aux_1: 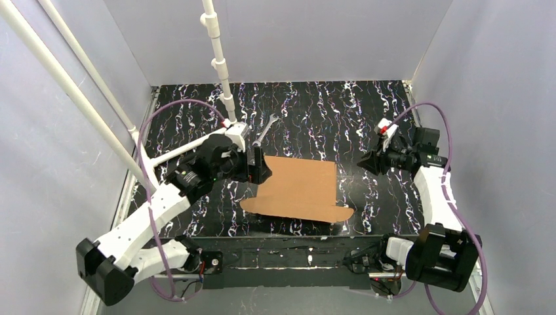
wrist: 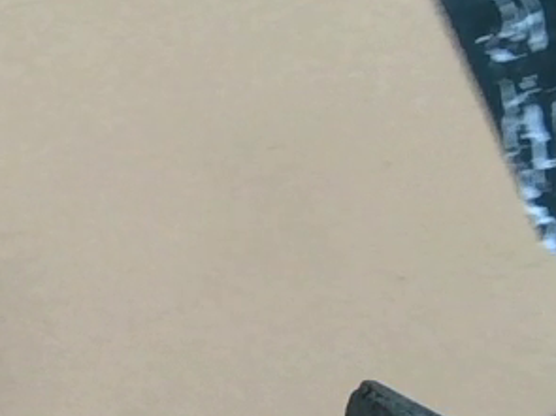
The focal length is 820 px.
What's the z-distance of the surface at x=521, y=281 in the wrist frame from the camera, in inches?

13.9

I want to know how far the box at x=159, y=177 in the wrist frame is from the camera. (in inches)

11.3

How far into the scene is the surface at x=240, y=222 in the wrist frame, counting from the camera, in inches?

11.6

